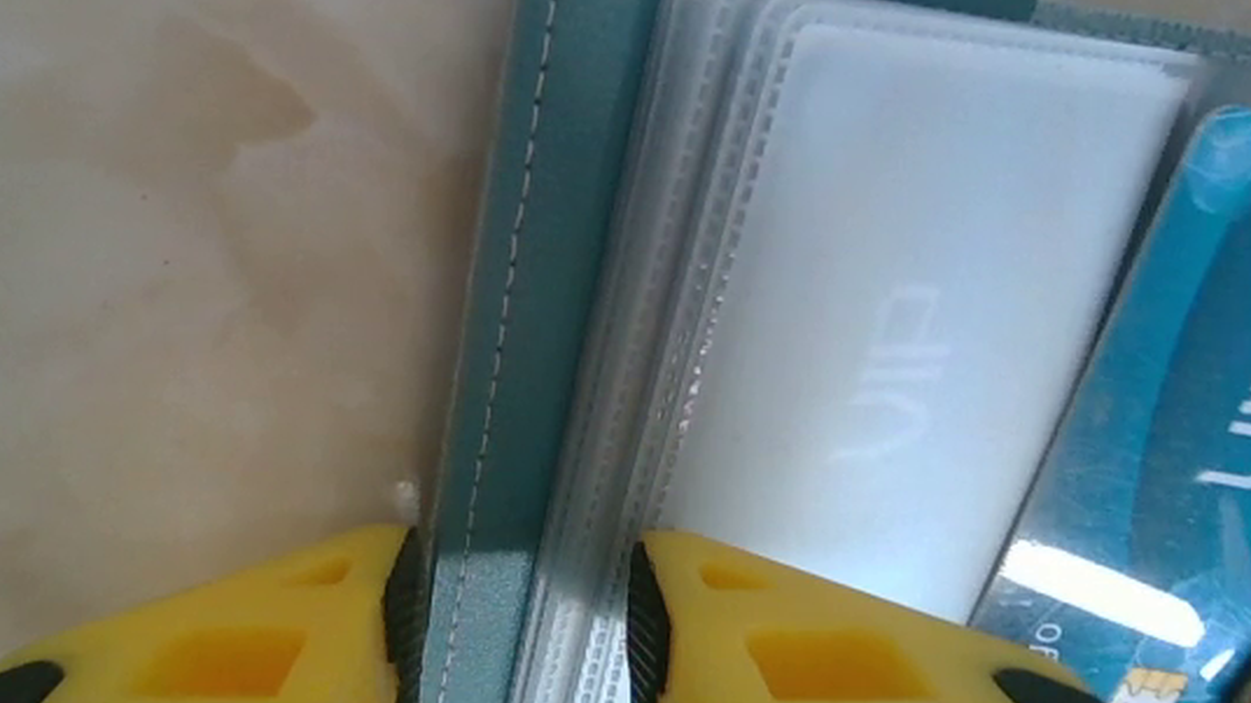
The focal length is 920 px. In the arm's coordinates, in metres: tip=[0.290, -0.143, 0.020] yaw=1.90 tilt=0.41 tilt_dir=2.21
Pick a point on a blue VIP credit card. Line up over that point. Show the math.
Blue VIP credit card: at (1137, 578)
Spot straight below the gripper: (526, 572)
Error right in the image ≈ 0.075 m
Error up in the image ≈ -0.013 m
Image right, in the arm's axes = (cos(yaw), sin(yaw)) = (cos(1.90), sin(1.90)) = (-0.323, 0.946)
Image up, in the arm's axes = (-sin(yaw), cos(yaw)) = (-0.946, -0.323)
Move = error right × image right + error up × image up = 0.075 × (-0.323, 0.946) + (-0.013) × (-0.946, -0.323) = (-0.012, 0.075) m
New position = tip + move = (0.290, -0.143) + (-0.012, 0.075) = (0.278, -0.068) m
Length of the move = √((-0.012)² + 0.075²) = 0.076 m
Lined up to begin with (within 0.02 m)? 0.076 ≥ 0.02, so no
